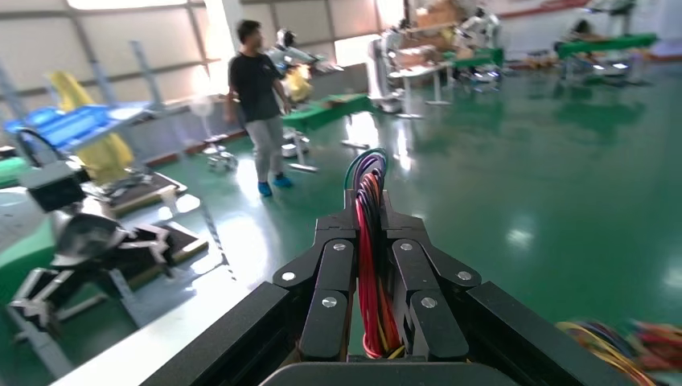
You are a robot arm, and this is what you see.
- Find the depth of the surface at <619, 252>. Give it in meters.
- around 2.05 m
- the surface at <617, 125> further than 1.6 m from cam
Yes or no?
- yes
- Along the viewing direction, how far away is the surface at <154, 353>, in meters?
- around 0.99 m
